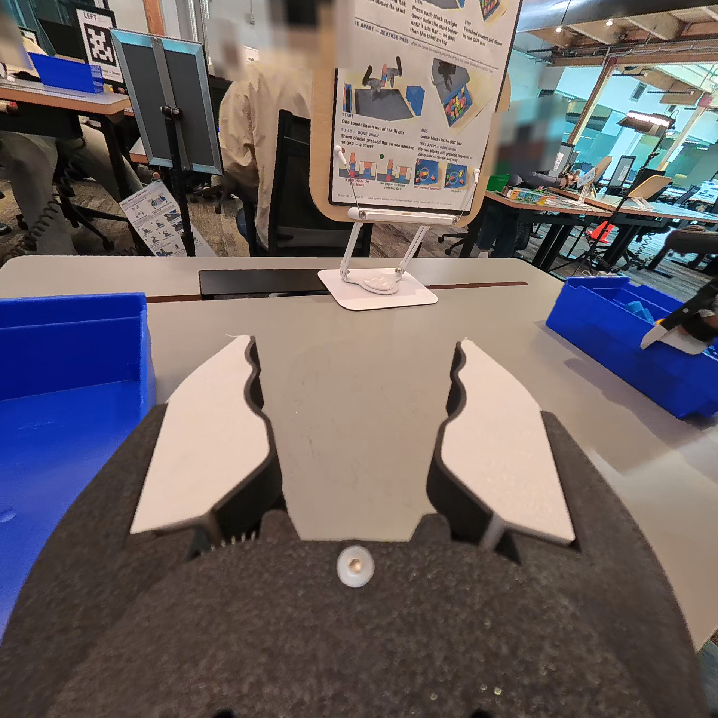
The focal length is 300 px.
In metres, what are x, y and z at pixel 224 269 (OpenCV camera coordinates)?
(-0.260, -0.172, 0.581)

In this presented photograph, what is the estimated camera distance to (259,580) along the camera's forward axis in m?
0.047

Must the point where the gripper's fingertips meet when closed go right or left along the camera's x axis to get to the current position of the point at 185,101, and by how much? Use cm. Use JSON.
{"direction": "left", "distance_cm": 50.2}

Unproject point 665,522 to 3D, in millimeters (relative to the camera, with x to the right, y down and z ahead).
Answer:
(323, 172, 317)

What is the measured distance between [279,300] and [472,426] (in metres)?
0.496

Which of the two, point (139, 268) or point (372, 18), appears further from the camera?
point (139, 268)

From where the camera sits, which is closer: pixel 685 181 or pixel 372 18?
pixel 372 18

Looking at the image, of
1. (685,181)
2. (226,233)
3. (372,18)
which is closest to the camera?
(372,18)

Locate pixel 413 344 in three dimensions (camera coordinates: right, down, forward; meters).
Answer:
(0.089, -0.023, 0.494)

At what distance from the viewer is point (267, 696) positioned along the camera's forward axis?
0.122 ft

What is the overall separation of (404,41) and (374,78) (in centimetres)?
5.9

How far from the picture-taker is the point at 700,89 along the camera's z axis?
487.6 cm

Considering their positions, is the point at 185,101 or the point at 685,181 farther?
the point at 685,181

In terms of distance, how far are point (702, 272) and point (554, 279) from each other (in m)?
5.923

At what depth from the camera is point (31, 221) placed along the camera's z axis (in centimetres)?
161.9

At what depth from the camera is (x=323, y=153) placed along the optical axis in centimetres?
42.3

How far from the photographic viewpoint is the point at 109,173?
1739 millimetres

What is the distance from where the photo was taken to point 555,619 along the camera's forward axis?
0.145 ft

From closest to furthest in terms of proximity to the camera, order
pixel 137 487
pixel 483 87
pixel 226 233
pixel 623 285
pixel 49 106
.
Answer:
pixel 137 487 → pixel 483 87 → pixel 623 285 → pixel 49 106 → pixel 226 233

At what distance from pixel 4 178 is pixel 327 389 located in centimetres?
439.6

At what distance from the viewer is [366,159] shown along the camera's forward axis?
1.469 ft

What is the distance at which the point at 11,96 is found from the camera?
108.2 cm

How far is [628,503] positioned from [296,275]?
606mm

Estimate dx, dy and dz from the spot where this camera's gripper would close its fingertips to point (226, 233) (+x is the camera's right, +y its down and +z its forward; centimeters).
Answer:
(-118.9, -111.9, 255.9)

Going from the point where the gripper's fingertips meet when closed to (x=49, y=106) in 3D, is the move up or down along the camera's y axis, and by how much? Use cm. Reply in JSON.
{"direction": "up", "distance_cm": 95.3}

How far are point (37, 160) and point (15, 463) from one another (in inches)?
87.34

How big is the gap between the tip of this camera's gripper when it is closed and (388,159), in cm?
43.7
